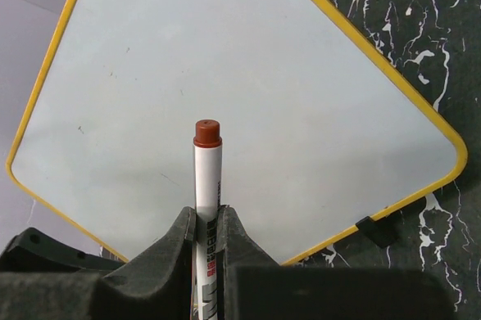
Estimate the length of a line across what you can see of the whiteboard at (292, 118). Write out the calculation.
Real size ≈ 33.6 cm
Opposite edges: (24, 118), (441, 118)
Size in the image = 441 - 24 = 417 px
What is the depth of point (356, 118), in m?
0.236
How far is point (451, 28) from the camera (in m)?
0.282
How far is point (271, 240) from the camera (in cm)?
32.8
